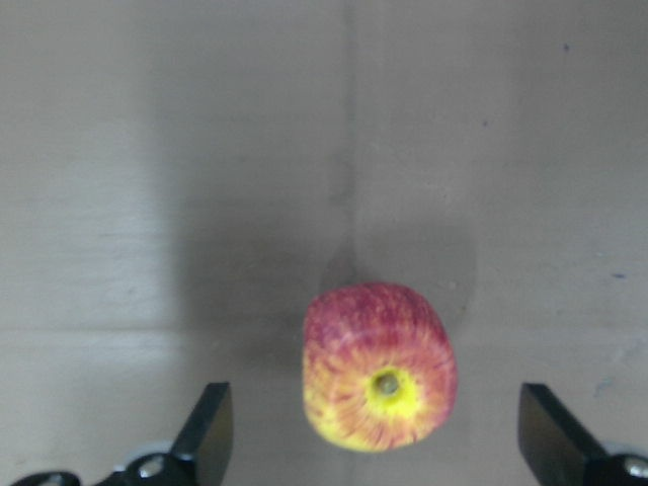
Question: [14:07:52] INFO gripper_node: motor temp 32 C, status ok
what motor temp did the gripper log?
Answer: 32 C

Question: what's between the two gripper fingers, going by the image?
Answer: a red and yellow apple

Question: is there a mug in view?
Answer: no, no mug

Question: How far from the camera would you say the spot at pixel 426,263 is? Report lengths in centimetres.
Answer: ~23.5 cm

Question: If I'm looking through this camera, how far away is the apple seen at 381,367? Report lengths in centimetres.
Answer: ~18.0 cm

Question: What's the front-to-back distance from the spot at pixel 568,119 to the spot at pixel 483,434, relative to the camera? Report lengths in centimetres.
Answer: ~3.8 cm

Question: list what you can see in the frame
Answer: An apple on a plain greyish surface, with two dark gripper fingers at the bottom edge.

